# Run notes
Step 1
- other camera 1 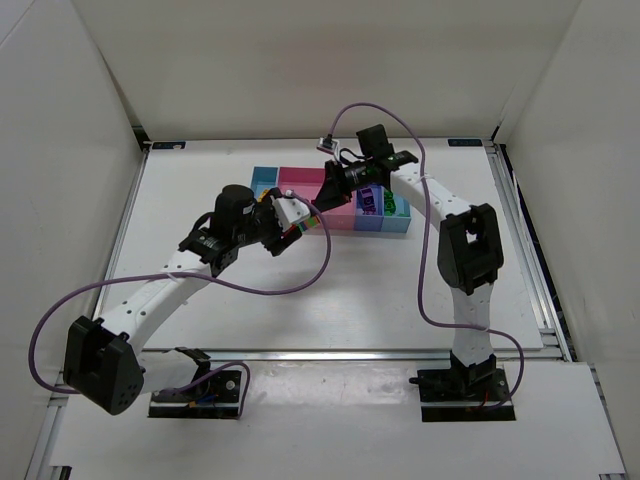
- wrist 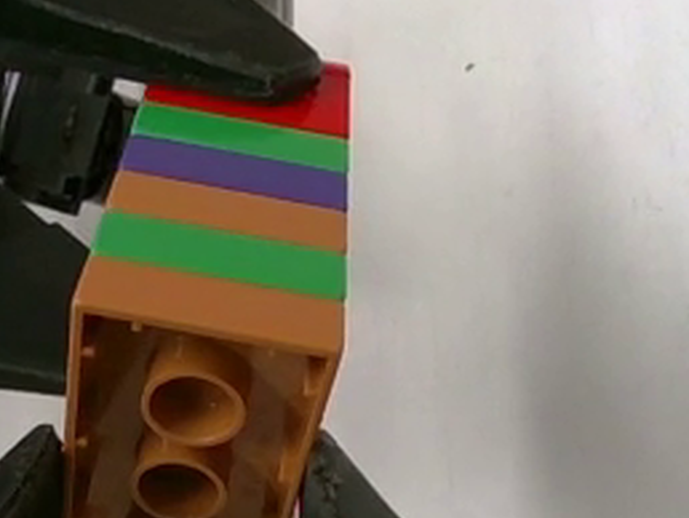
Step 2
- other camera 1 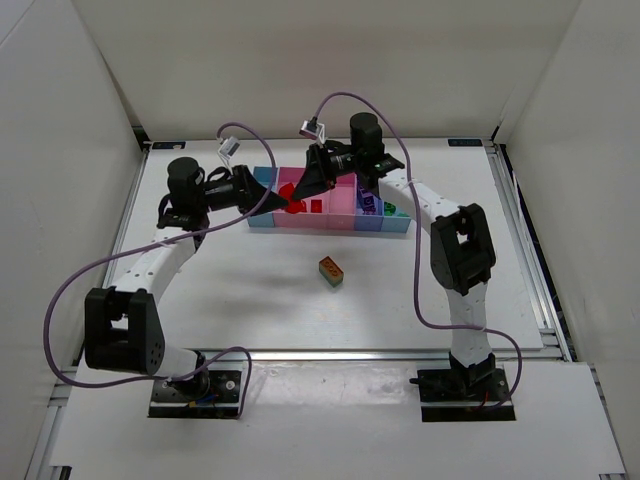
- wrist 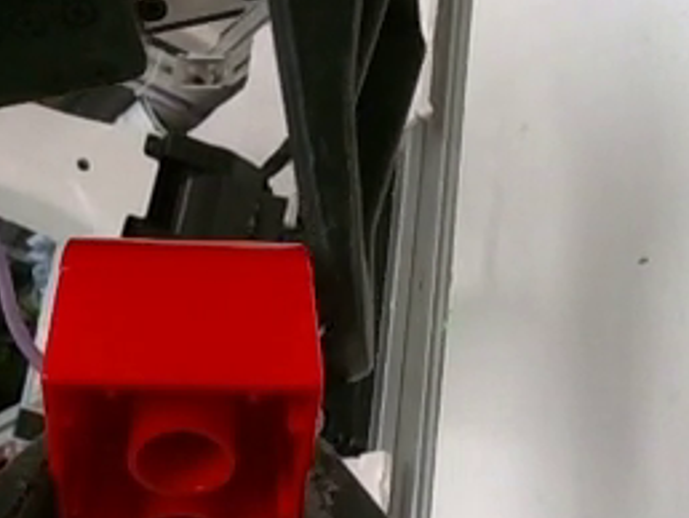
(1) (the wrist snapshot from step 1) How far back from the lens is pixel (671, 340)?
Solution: 13.5 inches
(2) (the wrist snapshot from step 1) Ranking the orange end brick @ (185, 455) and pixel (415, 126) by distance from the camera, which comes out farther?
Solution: pixel (415, 126)
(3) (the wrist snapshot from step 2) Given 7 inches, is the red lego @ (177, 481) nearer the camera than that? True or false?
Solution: true
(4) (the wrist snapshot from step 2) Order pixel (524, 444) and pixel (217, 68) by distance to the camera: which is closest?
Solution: pixel (524, 444)
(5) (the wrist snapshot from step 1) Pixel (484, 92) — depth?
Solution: 17.4 inches
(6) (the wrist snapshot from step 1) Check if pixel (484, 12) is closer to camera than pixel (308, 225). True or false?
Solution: false
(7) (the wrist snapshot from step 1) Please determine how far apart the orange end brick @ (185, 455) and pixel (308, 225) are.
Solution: 1.3 inches
